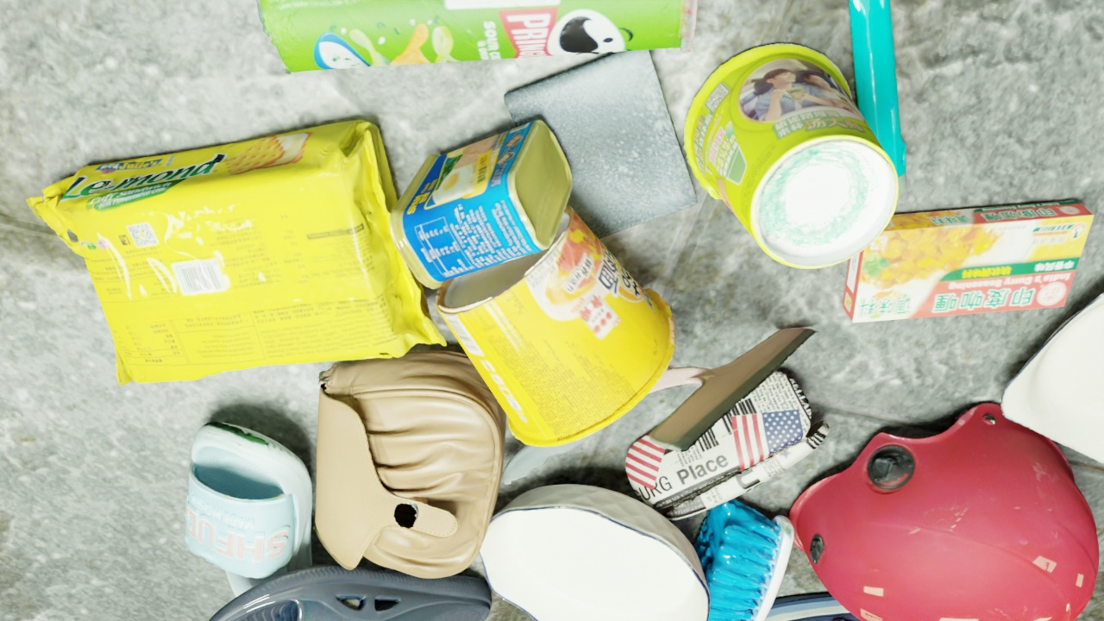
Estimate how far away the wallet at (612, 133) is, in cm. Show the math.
Opposite edges: (573, 67), (630, 227)
Physical span: about 11.3 cm
Span in the image = sqrt((630 - 573)^2 + (227 - 67)^2) = 170 px
Focal length: about 790 px
Distance from the camera = focal length * physical span / span in the image = 790 * 11.3 / 170 = 52.5 cm
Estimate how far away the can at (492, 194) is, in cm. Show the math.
Opposite edges: (392, 236), (571, 172)
Physical span: about 11.7 cm
Span in the image = sqrt((571 - 392)^2 + (236 - 172)^2) = 190 px
Distance from the camera = focal length * physical span / span in the image = 790 * 11.7 / 190 = 48.6 cm
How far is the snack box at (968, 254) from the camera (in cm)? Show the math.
Opposite edges: (847, 269), (1082, 252)
Physical span: about 17.0 cm
Span in the image = sqrt((1082 - 847)^2 + (269 - 252)^2) = 236 px
Distance from the camera = focal length * physical span / span in the image = 790 * 17.0 / 236 = 56.9 cm
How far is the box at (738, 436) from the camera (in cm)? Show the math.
Opposite edges: (636, 492), (810, 408)
Physical span: about 16.1 cm
Span in the image = sqrt((810 - 636)^2 + (492 - 408)^2) = 193 px
Distance from the camera = focal length * physical span / span in the image = 790 * 16.1 / 193 = 65.9 cm
